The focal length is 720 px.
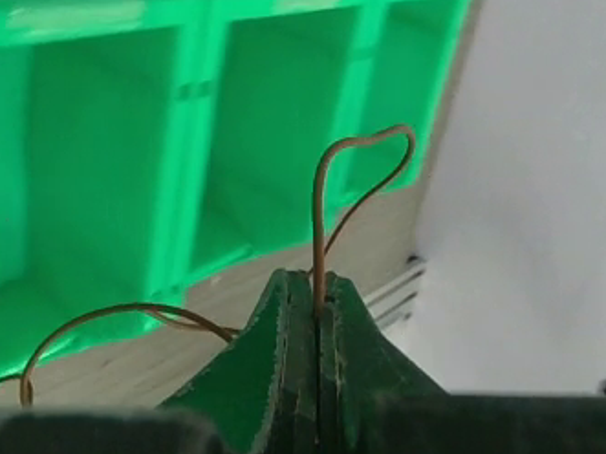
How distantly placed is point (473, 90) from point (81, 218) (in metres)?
0.552

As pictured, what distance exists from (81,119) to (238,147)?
12.8 cm

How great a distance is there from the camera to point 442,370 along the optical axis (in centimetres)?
86.0

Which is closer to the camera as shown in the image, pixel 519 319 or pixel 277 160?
pixel 277 160

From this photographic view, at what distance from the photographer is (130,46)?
9.98 inches

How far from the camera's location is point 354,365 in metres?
0.093

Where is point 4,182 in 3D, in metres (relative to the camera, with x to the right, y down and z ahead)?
(-0.125, -0.019, 0.305)

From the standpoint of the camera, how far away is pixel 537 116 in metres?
0.728

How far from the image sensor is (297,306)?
0.393 feet

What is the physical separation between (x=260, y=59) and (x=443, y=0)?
132 mm

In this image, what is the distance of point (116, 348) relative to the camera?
421mm

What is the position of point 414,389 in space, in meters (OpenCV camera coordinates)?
(0.013, 0.019, 0.086)

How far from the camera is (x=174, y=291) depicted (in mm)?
303

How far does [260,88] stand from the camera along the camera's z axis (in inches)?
14.89

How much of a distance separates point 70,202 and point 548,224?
571 mm

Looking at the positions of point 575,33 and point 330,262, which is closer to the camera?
point 330,262

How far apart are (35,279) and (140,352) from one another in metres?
0.125

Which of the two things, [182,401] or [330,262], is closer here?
[182,401]

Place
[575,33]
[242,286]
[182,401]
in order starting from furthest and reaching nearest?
[575,33], [242,286], [182,401]

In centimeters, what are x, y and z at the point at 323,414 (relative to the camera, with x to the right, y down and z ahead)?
(0.2, 2.1, 8.2)

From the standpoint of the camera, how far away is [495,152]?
760 millimetres

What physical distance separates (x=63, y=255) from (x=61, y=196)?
2.7 centimetres

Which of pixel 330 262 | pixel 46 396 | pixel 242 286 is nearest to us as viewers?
pixel 46 396
